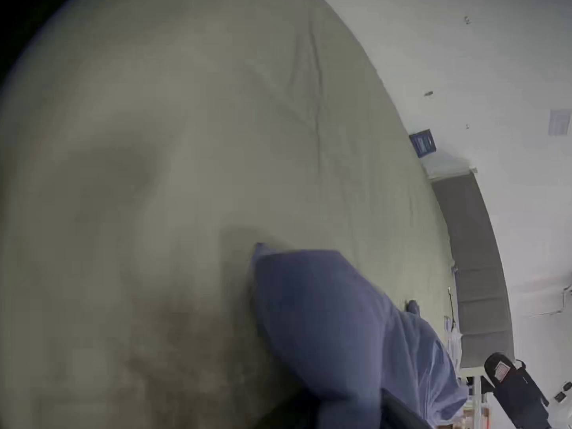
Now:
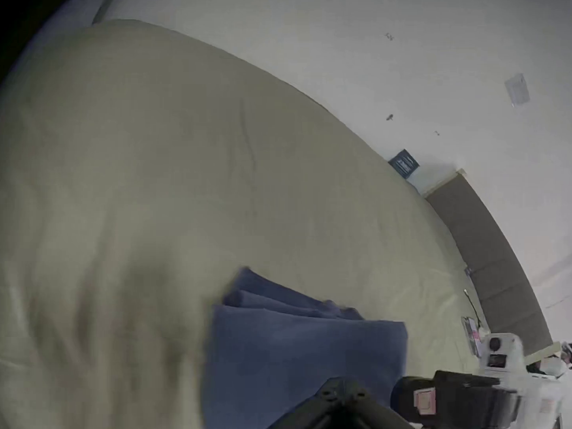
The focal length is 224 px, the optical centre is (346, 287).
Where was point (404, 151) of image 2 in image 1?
[427, 131]
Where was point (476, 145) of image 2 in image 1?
[498, 153]
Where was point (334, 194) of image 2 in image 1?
[383, 150]
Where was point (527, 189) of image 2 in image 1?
[526, 210]
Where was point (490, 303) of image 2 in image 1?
[466, 307]
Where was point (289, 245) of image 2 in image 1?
[349, 199]
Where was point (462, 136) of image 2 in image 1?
[489, 139]
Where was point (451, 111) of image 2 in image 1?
[490, 112]
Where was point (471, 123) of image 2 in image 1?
[502, 131]
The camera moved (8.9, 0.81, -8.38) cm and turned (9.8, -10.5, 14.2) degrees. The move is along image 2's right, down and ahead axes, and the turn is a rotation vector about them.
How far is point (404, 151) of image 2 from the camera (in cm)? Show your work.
Same point in image 1: (427, 131)
Lens distortion: too large to triangulate
Estimated depth ≈ 111.7 cm
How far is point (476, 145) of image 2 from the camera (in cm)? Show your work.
Same point in image 1: (498, 153)
Lens distortion: too large to triangulate
Estimated depth ≈ 107.6 cm
